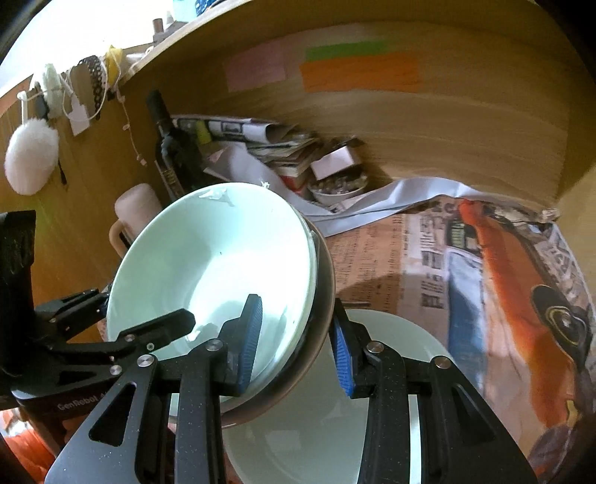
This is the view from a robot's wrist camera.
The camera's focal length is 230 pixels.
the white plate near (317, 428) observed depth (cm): 15
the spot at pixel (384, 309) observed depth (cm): 23
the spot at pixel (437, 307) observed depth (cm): 21
